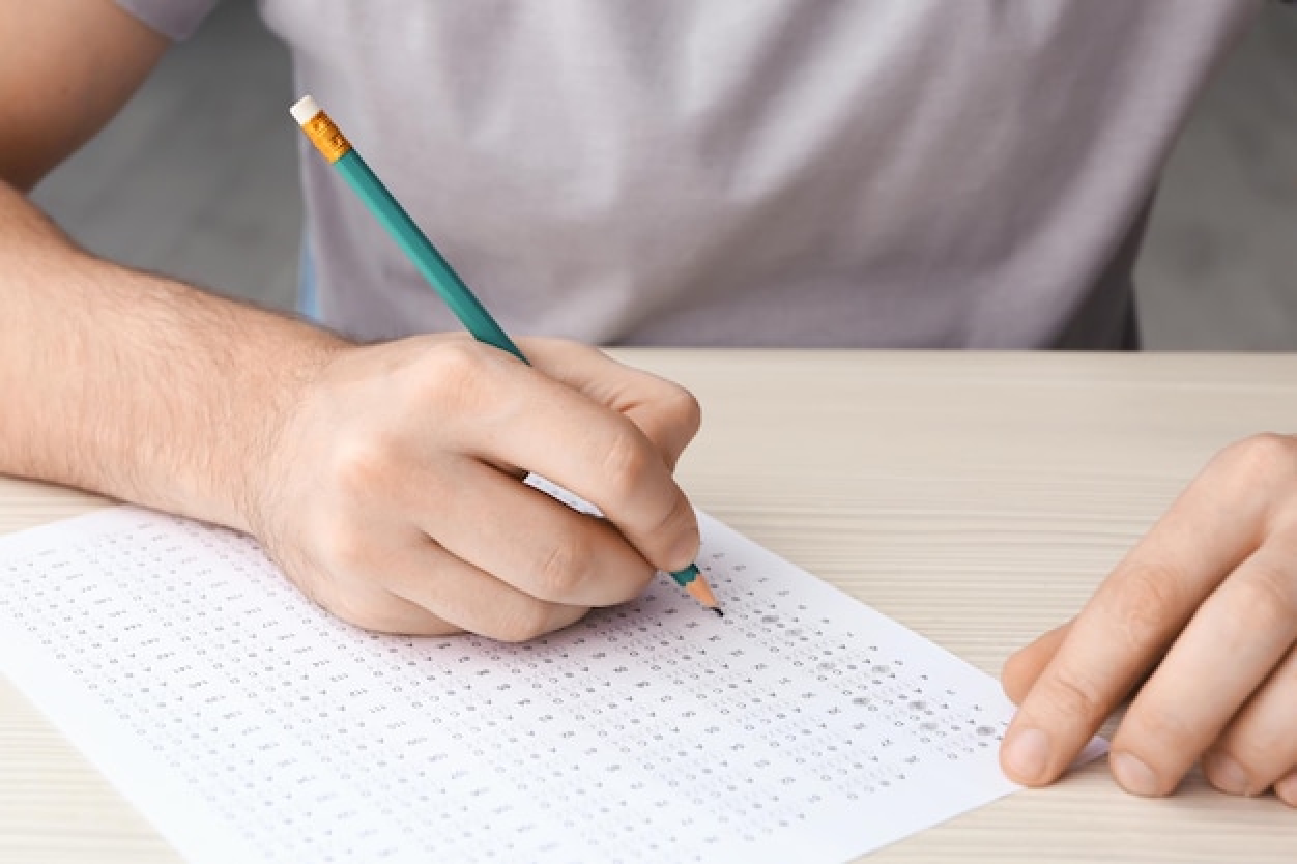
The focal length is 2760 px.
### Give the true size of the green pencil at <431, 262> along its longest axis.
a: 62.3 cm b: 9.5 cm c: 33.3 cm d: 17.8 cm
d

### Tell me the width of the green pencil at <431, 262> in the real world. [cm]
0.7 cm

